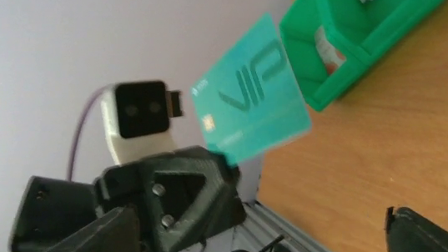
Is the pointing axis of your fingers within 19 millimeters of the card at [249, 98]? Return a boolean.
true
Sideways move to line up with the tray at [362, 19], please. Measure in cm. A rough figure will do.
right by 14 centimeters
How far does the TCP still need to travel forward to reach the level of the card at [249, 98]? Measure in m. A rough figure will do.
0.08 meters
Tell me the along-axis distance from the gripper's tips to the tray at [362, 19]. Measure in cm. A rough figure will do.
40 centimeters
